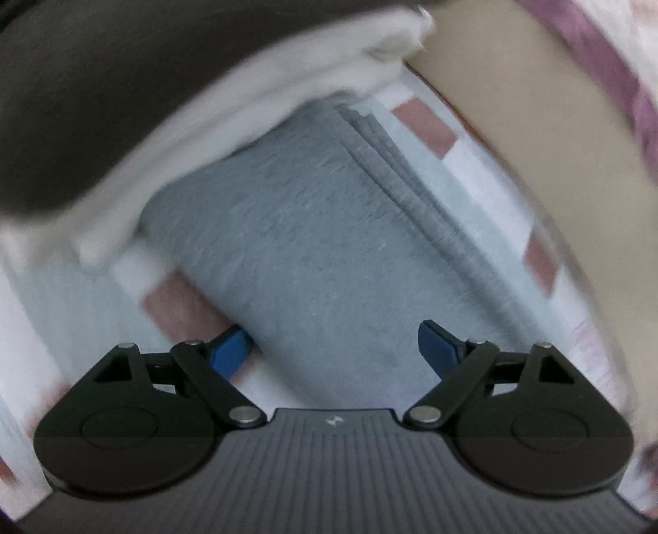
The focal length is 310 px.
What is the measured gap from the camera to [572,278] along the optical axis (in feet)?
0.99

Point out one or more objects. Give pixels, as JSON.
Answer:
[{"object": "soft grey fleece garment", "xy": [313, 247]}]

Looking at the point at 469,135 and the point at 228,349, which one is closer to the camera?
the point at 228,349

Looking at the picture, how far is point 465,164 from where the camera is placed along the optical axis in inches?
10.49

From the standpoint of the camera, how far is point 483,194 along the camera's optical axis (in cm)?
25.9

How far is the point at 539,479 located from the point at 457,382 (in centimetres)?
3.9

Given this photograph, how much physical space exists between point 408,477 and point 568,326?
32.9 cm

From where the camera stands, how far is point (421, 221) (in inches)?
7.82

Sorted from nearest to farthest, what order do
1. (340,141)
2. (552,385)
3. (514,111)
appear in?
(552,385) < (340,141) < (514,111)

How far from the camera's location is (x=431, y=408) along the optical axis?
6.4cm

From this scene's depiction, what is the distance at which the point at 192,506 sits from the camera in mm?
34

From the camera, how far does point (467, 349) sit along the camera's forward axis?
99 millimetres

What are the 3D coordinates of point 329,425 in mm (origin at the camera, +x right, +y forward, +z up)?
(-1, 59, -35)

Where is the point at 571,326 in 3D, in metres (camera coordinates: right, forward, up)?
(0.269, 0.264, -0.072)

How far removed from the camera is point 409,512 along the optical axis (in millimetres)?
36

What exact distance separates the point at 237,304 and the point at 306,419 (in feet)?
0.31

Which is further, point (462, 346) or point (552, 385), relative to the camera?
point (462, 346)

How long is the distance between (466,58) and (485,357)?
0.35 m
